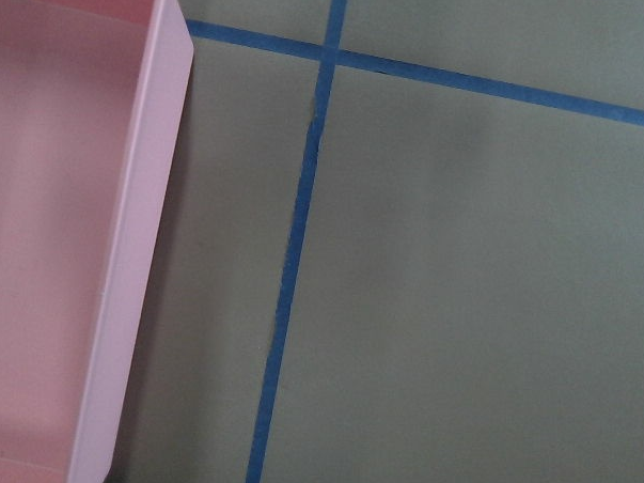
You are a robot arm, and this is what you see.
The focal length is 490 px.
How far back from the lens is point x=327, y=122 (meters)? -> 0.331 m.
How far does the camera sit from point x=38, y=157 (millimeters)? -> 321 mm.
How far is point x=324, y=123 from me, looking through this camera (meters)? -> 0.331 m.
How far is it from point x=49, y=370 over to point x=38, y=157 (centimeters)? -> 14.2 cm.
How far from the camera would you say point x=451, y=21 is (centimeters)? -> 33.0 cm.
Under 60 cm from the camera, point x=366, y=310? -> Yes.
